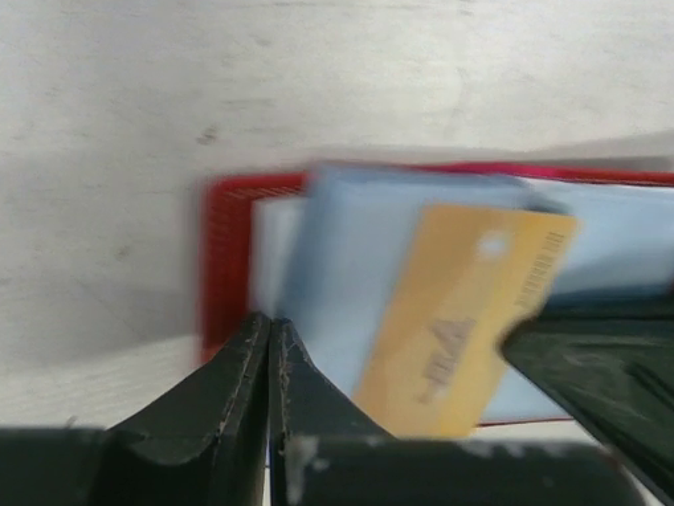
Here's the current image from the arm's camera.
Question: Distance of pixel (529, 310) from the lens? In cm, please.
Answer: The depth is 18.0 cm.

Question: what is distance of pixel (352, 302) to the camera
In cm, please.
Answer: About 15.5 cm from the camera.

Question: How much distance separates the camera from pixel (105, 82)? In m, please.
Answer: 0.110 m from the camera.

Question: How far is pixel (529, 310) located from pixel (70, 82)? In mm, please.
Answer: I get 142 mm.

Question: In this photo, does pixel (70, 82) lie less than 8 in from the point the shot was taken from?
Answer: Yes.

